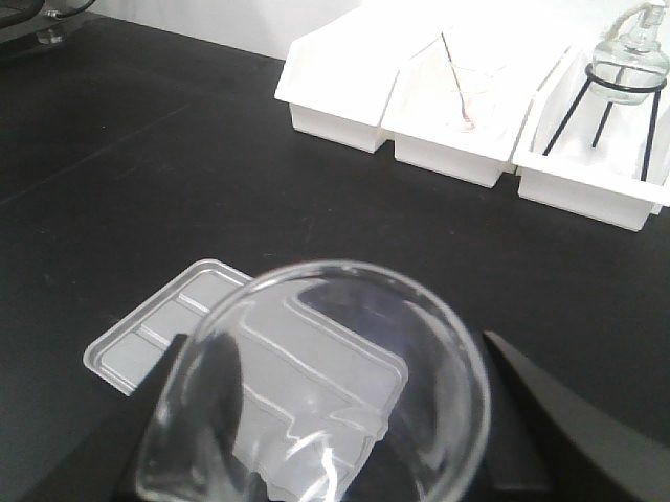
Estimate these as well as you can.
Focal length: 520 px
Question: quick check: the spot at (x=264, y=476) or the silver tray at (x=148, y=341) closer to cam?
Answer: The spot at (x=264, y=476)

Question: How much distance separates the camera from the spot at (x=193, y=42)?
Answer: Approx. 100.0 cm

Question: At what distance from the camera does the spot at (x=340, y=378) appear?
Answer: Approx. 22.1 cm

Question: What's the z-distance of the spot at (x=581, y=310) from the camera?
Answer: Approx. 46.6 cm

Question: How far does the spot at (x=215, y=245) lie from the point of view of this shot?
Answer: Approx. 53.0 cm

Question: the spot at (x=173, y=74) or the spot at (x=195, y=198) nearer to camera
Answer: The spot at (x=195, y=198)

Question: how far between the spot at (x=215, y=245) and the silver tray at (x=148, y=341)
Answer: Approx. 13.1 cm

Question: How long would a straight line from the spot at (x=173, y=74) to the spot at (x=340, y=378) be?
Answer: Approx. 78.6 cm

